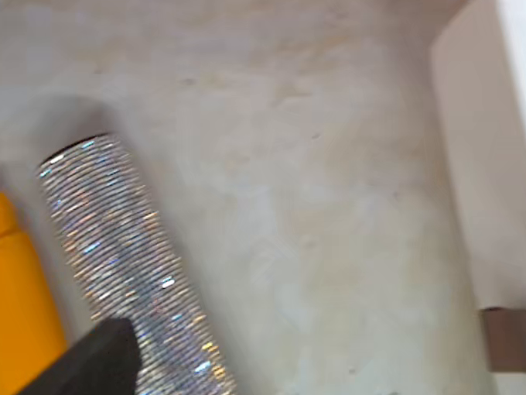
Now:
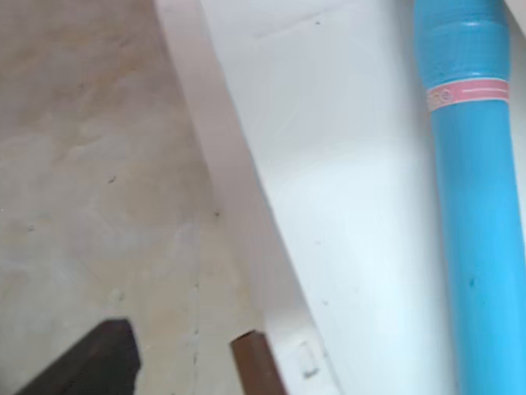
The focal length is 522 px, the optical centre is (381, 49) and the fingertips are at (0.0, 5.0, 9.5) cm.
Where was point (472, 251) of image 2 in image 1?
out of view
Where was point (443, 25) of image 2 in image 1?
out of view
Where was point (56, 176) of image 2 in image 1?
[272, 118]
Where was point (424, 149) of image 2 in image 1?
out of view
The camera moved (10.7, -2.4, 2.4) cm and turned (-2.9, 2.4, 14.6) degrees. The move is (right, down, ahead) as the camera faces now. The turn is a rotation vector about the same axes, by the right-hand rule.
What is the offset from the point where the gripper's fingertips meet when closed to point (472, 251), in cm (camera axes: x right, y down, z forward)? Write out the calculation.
Match in image 1: out of view, so can't triangulate
Depth by eye ≈ 20.5 cm
Right of the camera ≈ 3.6 cm
Down from the camera ≈ 7.4 cm
From the fingertips = (right, down, depth) - fingertips = (3.6, 7.4, 20.5) - (0.0, 5.0, 9.5) = (3.6, 2.4, 11.0) cm
Would closing now pinch that exact spot? no
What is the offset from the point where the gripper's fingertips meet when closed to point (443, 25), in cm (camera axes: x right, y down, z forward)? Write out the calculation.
Match in image 1: out of view, so can't triangulate
Depth by eye ≈ 22.4 cm
Right of the camera = (x - centre x) × depth / focal length = (443 - 381) × 22.4 / 522 = 2.7 cm
Down from the camera = (y - centre y) × depth / focal length = (25 - 49) × 22.4 / 522 = -1.0 cm
From the fingertips = (right, down, depth) - fingertips = (2.7, -1.0, 22.4) - (0.0, 5.0, 9.5) = (2.7, -6.0, 12.9) cm
Would closing now pinch that exact spot? no
